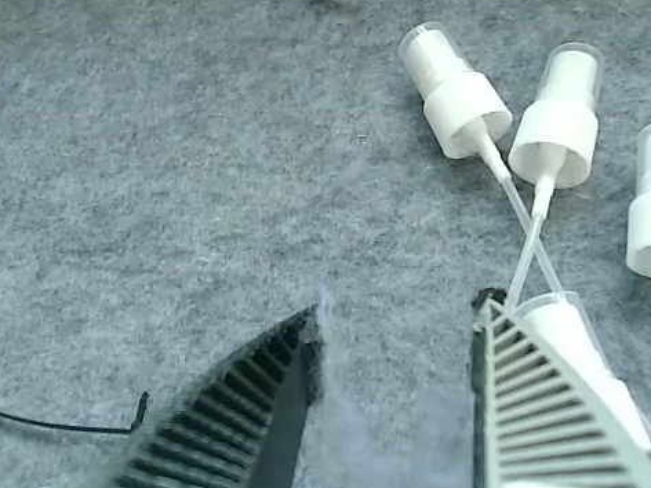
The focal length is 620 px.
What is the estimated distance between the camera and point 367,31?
0.230 meters

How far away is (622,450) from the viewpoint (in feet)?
0.284

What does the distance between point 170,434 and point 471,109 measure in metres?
0.127

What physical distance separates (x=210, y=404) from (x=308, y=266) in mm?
93

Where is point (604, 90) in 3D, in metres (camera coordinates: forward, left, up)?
(0.196, -0.089, 0.049)

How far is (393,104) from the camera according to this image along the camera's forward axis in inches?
8.39

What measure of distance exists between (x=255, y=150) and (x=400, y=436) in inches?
4.26

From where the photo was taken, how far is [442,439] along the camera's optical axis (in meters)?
0.165

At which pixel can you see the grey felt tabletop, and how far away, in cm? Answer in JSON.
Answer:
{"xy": [108, 108], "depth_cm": 24.4}

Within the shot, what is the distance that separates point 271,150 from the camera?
0.217 meters

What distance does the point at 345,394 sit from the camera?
0.577ft

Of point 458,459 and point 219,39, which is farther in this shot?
point 219,39

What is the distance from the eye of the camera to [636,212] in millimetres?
164

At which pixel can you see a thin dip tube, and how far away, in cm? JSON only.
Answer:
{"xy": [545, 263], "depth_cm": 17.8}

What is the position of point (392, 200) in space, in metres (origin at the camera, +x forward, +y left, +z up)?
(0.198, -0.021, 0.014)

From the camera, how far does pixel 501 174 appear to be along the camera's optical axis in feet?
0.605

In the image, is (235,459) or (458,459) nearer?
(235,459)

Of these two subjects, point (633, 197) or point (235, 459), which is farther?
point (633, 197)

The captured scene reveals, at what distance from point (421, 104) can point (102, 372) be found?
135 millimetres
